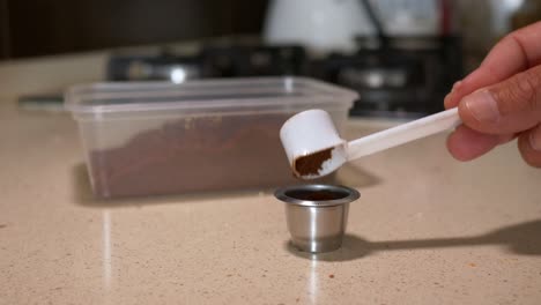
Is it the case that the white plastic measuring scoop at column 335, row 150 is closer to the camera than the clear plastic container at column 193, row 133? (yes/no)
yes
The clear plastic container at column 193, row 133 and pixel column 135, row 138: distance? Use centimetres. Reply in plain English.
distance from the clear plastic container at column 193, row 133 to pixel column 135, row 138 is roughly 3.1 cm
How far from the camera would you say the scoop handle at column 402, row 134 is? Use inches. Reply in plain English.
The distance from the camera to the scoop handle at column 402, row 134 is 19.0 in.
